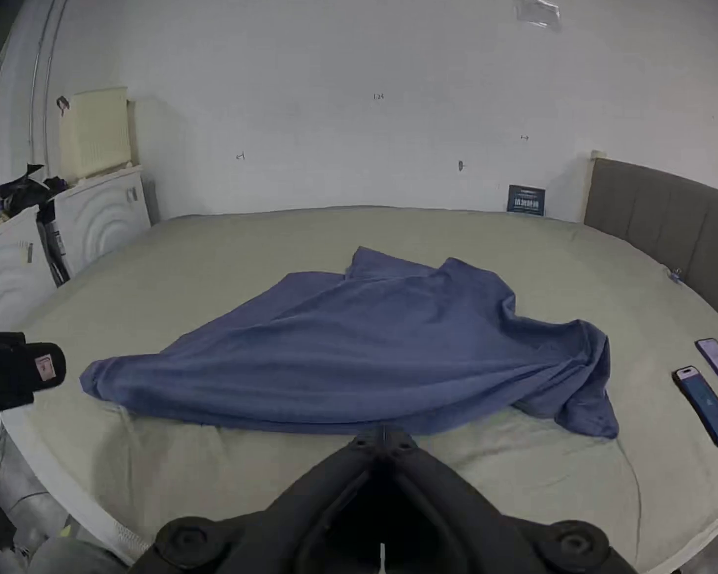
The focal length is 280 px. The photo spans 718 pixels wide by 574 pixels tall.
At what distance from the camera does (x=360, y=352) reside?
31.8 centimetres

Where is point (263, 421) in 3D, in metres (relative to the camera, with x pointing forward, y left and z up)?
(0.247, 0.098, -0.131)

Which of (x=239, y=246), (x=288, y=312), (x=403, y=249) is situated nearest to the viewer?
(x=288, y=312)

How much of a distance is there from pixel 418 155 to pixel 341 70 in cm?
48.8

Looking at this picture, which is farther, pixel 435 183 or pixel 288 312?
pixel 435 183

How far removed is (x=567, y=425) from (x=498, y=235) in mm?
638

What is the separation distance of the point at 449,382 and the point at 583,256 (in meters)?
0.629

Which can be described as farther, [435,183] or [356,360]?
[435,183]

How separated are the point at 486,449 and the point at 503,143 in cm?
116.3

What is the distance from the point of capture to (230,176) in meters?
1.210

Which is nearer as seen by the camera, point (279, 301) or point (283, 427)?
point (283, 427)

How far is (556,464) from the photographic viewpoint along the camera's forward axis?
177mm

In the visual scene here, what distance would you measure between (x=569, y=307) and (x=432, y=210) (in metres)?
0.729

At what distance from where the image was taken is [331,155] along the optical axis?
110.4 cm

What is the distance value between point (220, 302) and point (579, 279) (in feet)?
2.372

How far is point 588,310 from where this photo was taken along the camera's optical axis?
37.2 centimetres

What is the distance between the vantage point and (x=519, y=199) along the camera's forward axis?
3.434 feet

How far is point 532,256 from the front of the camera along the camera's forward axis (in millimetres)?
588

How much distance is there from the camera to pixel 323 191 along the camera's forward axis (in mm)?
1178

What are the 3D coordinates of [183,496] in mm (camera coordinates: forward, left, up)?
(171, 164, -180)

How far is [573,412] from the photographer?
0.209 m

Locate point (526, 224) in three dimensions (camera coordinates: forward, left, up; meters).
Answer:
(0.859, -0.588, 0.234)

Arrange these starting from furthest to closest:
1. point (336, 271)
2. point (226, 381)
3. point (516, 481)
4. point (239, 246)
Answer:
point (239, 246)
point (336, 271)
point (226, 381)
point (516, 481)
